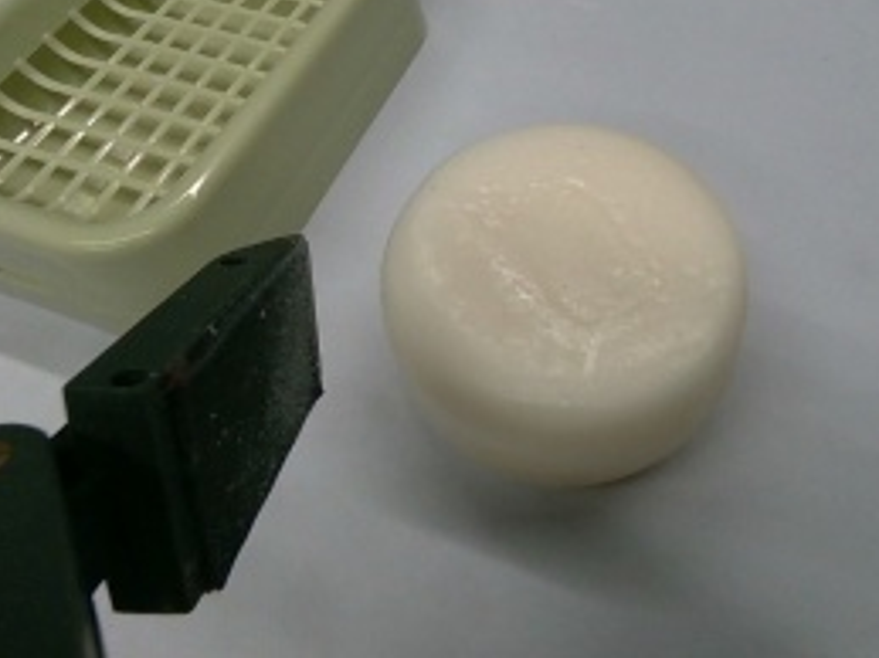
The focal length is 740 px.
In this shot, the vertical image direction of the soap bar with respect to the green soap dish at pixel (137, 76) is down.
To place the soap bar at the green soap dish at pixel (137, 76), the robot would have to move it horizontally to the left in the image.
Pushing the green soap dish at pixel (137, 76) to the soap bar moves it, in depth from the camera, closer
